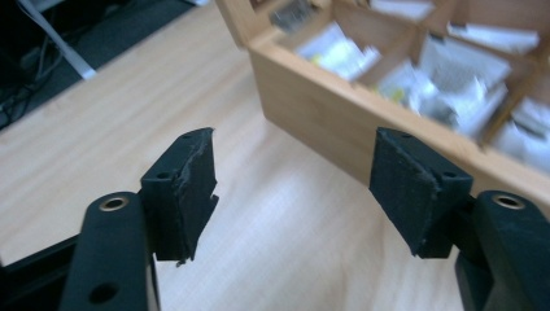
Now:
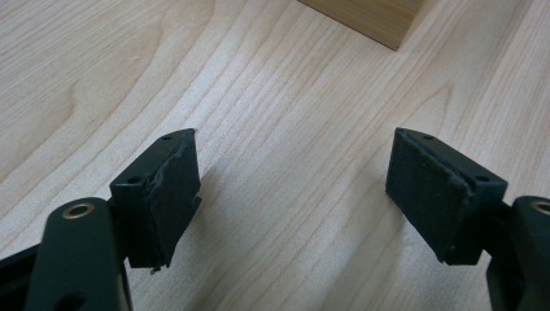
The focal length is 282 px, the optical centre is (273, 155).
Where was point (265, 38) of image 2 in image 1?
[435, 290]
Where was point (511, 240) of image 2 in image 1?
on the gripper
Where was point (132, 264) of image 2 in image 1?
on the gripper
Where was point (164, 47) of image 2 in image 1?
[350, 294]
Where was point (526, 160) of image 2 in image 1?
out of view
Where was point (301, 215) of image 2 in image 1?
out of view
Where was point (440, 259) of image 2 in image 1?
on the gripper
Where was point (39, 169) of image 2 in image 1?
out of view
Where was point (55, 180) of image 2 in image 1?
out of view
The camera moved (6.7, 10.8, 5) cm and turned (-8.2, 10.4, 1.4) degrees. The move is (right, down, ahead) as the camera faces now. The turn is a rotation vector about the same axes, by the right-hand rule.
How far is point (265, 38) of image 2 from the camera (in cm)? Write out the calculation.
Same point in image 1: (435, 290)
Lens distortion: small
Corrected for the turn = (435, 290) rotated by (8.2, -10.4, -1.4) degrees = (369, 232)
Shift in y = 232 - 38 = 194 px
Pixels from centre = 232 - 155 = 77 px
Depth = (focal length * move down - pixels from centre * move ahead) / shift = (282 * 10.8 - 77 * 5) / 194 = (3045.6 - 385) / 194 = 2660.6 / 194 = 13.7 cm
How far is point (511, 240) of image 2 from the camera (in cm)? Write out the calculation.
Same point in image 1: it moves with the camera, so can't triangulate
Estimated depth: about 5.6 cm
